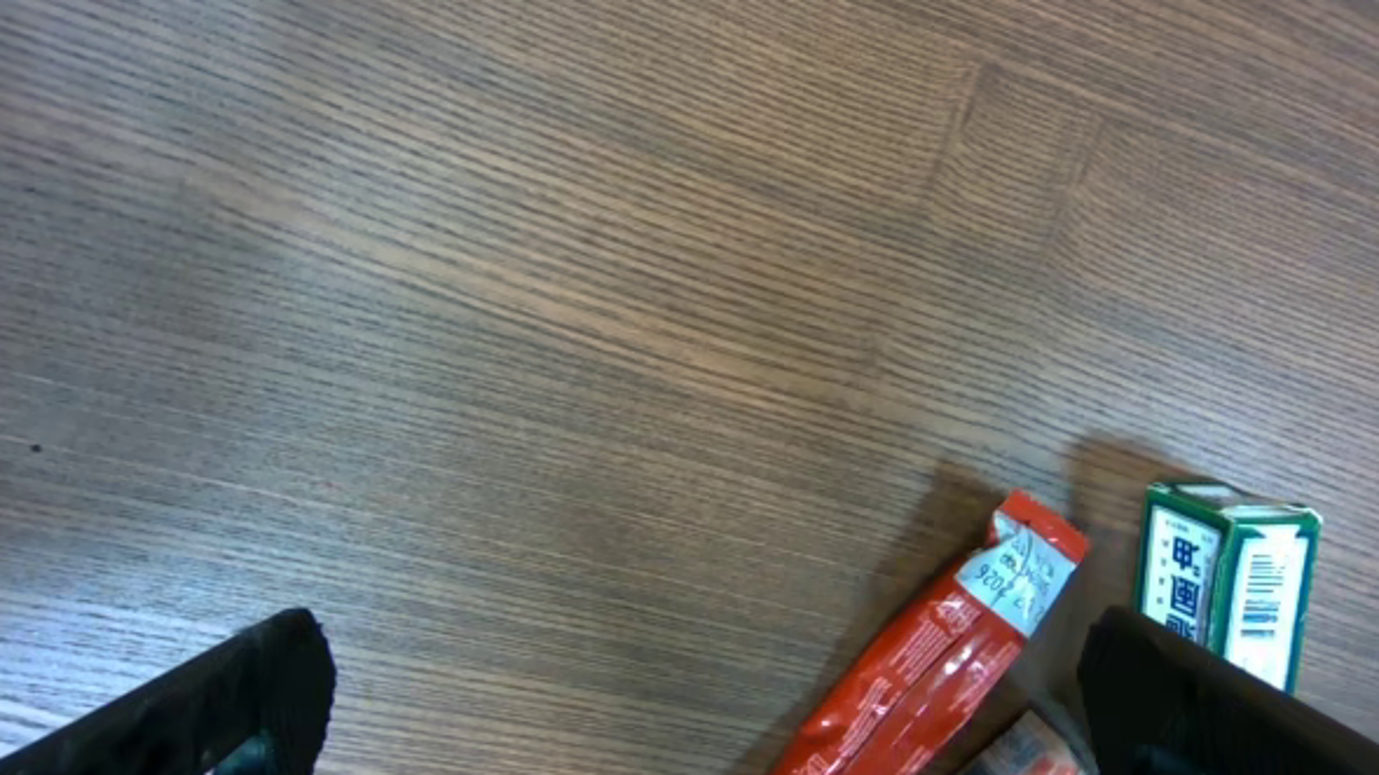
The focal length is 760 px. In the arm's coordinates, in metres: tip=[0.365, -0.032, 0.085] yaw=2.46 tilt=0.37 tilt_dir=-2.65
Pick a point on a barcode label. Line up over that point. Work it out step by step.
Barcode label: at (1274, 553)
Going straight down, the gripper lands at: (652, 467)
Gap right in the picture ≈ 0.151 m
Gap up in the picture ≈ -0.019 m
Picture right, in the arm's axes = (cos(yaw), sin(yaw)) = (cos(2.46), sin(2.46)) = (-0.777, 0.630)
Picture up, in the arm's axes = (-sin(yaw), cos(yaw)) = (-0.630, -0.777)
Move = gap right * picture right + gap up * picture up = 0.151 * (-0.777, 0.630) + (-0.019) * (-0.630, -0.777) = (-0.105, 0.110) m
New position = tip + move = (0.365, -0.032) + (-0.105, 0.110) = (0.260, 0.078) m
Distance to move = sqrt((-0.105)^2 + 0.110^2) = 0.152 m
Lined up already (within 0.02 m)? 0.152 >= 0.02, so no
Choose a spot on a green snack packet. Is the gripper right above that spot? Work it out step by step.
Green snack packet: at (1227, 539)
Going straight down, the gripper lands at: (652, 467)
Gap right in the picture ≈ 0.140 m
Gap up in the picture ≈ -0.015 m
Picture right, in the arm's axes = (cos(yaw), sin(yaw)) = (cos(2.46), sin(2.46)) = (-0.777, 0.630)
Picture up, in the arm's axes = (-sin(yaw), cos(yaw)) = (-0.630, -0.777)
Move = gap right * picture right + gap up * picture up = 0.140 * (-0.777, 0.630) + (-0.015) * (-0.630, -0.777) = (-0.099, 0.100) m
New position = tip + move = (0.365, -0.032) + (-0.099, 0.100) = (0.266, 0.068) m
Distance to move = sqrt((-0.099)^2 + 0.100^2) = 0.141 m
Lined up (within 0.02 m)? 0.141 >= 0.02, so no
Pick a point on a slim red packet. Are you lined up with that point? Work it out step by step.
Slim red packet: at (904, 698)
Going straight down, the gripper lands at: (652, 467)
Gap right in the picture ≈ 0.065 m
Gap up in the picture ≈ -0.061 m
Picture right, in the arm's axes = (cos(yaw), sin(yaw)) = (cos(2.46), sin(2.46)) = (-0.777, 0.630)
Picture up, in the arm's axes = (-sin(yaw), cos(yaw)) = (-0.630, -0.777)
Move = gap right * picture right + gap up * picture up = 0.065 * (-0.777, 0.630) + (-0.061) * (-0.630, -0.777) = (-0.012, 0.088) m
New position = tip + move = (0.365, -0.032) + (-0.012, 0.088) = (0.353, 0.056) m
Distance to move = sqrt((-0.012)^2 + 0.088^2) = 0.089 m
Lined up (within 0.02 m)? 0.089 >= 0.02, so no
